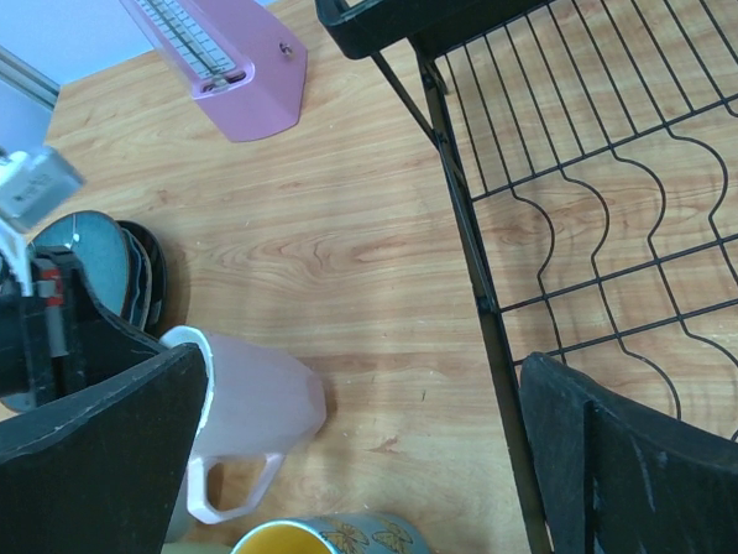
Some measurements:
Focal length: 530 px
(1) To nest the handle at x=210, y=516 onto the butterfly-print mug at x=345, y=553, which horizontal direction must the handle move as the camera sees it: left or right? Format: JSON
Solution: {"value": "right"}
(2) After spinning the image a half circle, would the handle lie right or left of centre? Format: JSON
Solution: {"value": "right"}
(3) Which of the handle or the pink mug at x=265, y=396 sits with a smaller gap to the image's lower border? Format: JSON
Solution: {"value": "the handle"}
